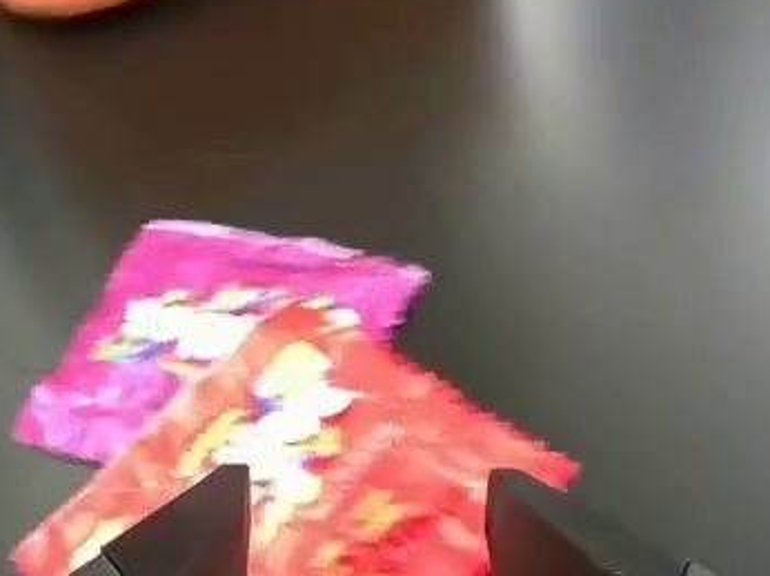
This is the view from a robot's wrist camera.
Operator: Coming at the red packet at x=368, y=448 from the side opposite the overlapping magenta packet at x=203, y=274: is that the left or right in the camera image?
Robot: Right
Operator: If the picture were mirrored vertically, on which side of the overlapping magenta packet at x=203, y=274 would the red packet at x=368, y=448 show up, right or left?
Robot: Right
Operator: If a horizontal line swept down the image from its top edge, which would it touch first, the red packet at x=368, y=448 or the overlapping magenta packet at x=203, y=274?
Robot: The overlapping magenta packet
